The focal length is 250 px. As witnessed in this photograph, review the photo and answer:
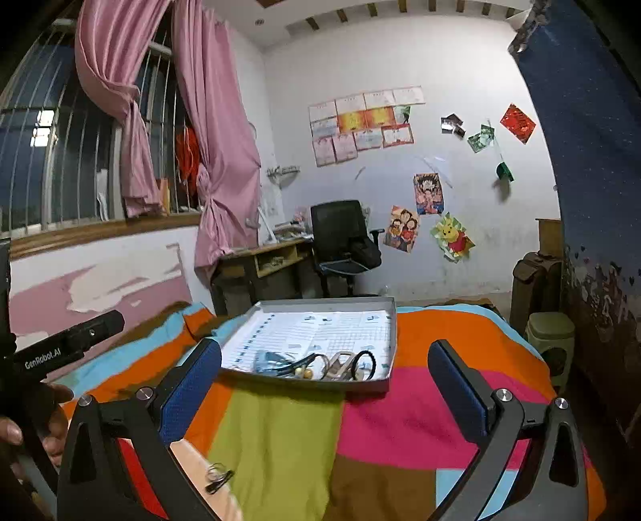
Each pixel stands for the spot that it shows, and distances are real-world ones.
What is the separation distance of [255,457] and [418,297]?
2129 mm

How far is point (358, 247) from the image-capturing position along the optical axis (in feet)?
5.761

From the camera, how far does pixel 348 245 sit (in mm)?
1835

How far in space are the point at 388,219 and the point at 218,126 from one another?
161.1cm

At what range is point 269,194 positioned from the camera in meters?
2.233

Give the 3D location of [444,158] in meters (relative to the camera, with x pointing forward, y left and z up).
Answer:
(1.827, -1.084, 1.001)

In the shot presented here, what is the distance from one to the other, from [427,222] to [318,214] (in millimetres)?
970

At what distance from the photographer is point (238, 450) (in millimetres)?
293

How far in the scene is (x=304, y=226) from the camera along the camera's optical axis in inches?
88.33

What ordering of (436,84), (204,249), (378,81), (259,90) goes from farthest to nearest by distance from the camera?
(259,90) > (378,81) > (436,84) > (204,249)

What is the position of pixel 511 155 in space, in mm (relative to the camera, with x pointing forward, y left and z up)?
(1571, -1728, 1060)

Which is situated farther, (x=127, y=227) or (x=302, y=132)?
(x=302, y=132)

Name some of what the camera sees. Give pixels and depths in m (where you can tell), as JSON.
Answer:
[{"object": "black hairpin", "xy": [219, 482]}, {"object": "grey tray", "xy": [395, 333], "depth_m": 0.417}, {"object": "beige clip", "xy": [341, 363], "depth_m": 0.374}, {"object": "blue hair clip", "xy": [269, 361], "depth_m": 0.402}, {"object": "bedspread", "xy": [401, 421], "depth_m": 0.295}, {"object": "green stool", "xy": [551, 341]}]

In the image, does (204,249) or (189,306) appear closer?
(189,306)

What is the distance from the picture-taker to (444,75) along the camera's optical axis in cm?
159.3

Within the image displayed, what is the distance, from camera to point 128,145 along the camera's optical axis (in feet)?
2.606

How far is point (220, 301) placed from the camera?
4.729 feet

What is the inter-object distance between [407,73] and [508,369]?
2580 millimetres
